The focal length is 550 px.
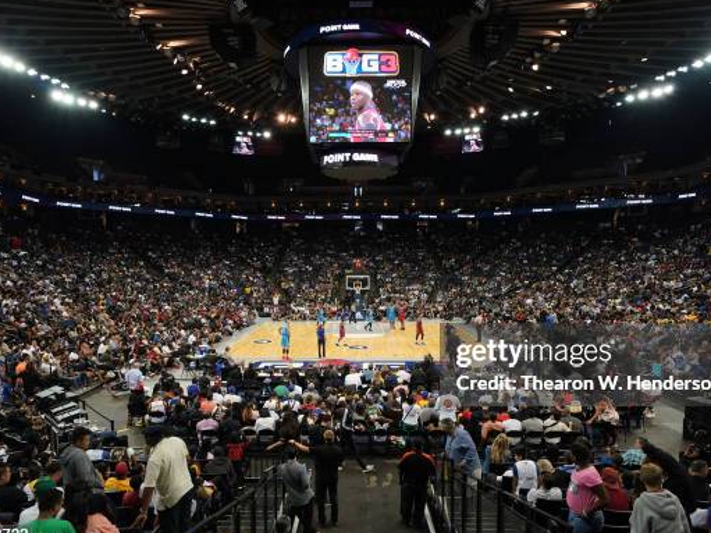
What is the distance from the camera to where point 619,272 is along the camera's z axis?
3374 cm

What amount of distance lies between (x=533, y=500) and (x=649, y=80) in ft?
92.2

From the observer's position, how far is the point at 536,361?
9.95 meters

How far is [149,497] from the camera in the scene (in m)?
5.37

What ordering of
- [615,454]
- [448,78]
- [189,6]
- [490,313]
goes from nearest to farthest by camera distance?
[615,454]
[189,6]
[448,78]
[490,313]

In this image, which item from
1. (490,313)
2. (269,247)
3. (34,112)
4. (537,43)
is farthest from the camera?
(269,247)

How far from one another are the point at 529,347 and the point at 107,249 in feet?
116

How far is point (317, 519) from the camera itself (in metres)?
8.10

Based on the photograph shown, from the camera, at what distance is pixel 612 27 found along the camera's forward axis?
20254mm

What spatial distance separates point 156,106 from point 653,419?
31008mm

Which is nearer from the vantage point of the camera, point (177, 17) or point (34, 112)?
point (177, 17)

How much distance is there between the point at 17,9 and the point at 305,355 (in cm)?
1612

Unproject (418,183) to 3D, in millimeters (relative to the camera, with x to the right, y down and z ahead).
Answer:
(5767, -7663, 50599)

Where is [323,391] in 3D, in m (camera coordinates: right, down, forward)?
(-0.85, 3.34, 14.66)

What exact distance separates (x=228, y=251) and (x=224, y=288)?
28.6 ft

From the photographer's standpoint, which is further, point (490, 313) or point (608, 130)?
point (608, 130)

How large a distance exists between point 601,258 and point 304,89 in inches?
1025

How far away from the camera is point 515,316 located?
97.6ft

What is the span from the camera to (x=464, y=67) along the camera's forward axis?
2540cm

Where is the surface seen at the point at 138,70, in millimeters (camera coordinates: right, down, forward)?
(-10096, -9127, 25846)

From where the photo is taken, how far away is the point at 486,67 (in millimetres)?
22776

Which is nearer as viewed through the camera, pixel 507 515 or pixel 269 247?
pixel 507 515

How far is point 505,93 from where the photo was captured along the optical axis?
100 ft
